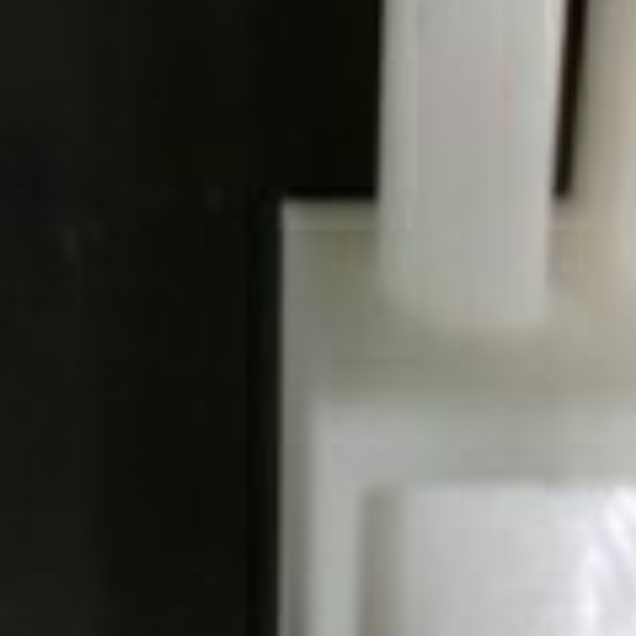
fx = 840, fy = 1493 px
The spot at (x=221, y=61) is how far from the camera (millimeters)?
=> 85 mm
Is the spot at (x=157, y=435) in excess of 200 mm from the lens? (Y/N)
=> N
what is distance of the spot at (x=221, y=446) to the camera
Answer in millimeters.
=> 94 mm
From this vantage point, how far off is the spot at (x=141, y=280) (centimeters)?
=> 8.9 cm
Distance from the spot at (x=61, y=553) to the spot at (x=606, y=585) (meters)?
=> 0.060 m
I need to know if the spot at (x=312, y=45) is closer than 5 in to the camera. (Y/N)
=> Y
